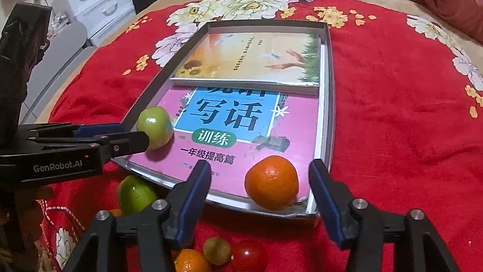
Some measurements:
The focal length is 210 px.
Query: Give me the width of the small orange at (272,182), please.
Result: 4 centimetres
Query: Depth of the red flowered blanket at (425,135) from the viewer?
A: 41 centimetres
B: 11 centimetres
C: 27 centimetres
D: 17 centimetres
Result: D: 17 centimetres
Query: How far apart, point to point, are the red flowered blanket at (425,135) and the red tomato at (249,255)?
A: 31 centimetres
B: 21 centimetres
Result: B: 21 centimetres
